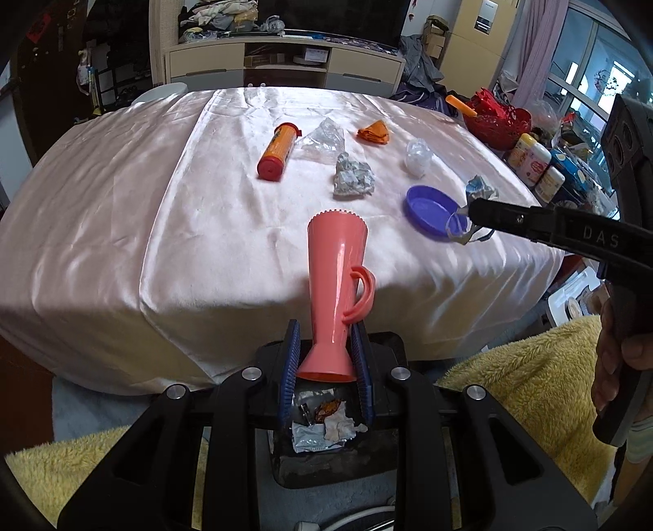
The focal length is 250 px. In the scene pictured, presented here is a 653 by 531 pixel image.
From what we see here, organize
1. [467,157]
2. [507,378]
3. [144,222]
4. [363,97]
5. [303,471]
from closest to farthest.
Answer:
[144,222] < [507,378] < [303,471] < [467,157] < [363,97]

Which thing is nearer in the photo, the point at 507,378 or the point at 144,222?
the point at 144,222

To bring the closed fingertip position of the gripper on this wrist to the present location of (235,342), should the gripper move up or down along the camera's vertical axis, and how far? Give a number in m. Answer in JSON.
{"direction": "down", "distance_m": 0.043}

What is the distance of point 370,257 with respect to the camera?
21.2 centimetres

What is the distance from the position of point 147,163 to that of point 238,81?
1.37 metres

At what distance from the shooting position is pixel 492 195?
5.57 inches

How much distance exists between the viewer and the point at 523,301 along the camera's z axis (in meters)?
0.34

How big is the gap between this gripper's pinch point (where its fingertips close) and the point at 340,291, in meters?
0.02

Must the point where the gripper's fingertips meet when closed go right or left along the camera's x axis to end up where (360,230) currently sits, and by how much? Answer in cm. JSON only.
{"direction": "right", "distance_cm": 1.9}

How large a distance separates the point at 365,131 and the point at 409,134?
126mm

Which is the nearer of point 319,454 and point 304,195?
point 304,195

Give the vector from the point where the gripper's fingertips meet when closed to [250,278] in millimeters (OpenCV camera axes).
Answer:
(-57, -24, 50)

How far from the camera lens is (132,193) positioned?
20.9 centimetres

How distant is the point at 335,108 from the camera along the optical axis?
1.389ft

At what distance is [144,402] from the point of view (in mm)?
372

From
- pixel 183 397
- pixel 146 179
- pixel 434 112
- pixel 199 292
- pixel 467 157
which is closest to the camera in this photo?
pixel 183 397

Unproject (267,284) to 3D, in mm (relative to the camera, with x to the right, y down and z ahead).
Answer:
(-44, 15, 181)

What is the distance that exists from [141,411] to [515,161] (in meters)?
1.05

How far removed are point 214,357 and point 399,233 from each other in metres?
0.24

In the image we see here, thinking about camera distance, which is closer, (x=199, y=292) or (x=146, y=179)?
(x=199, y=292)

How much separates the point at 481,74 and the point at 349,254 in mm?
2134

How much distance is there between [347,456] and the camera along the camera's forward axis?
1.209ft

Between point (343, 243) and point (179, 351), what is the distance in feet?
0.67

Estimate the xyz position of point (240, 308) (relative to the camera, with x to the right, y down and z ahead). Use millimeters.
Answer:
(-64, 33, 175)

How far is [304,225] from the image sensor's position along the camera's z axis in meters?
0.22

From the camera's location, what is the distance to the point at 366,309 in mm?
119

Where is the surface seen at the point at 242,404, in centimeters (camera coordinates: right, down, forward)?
(-2.5, 4.1, 6.2)
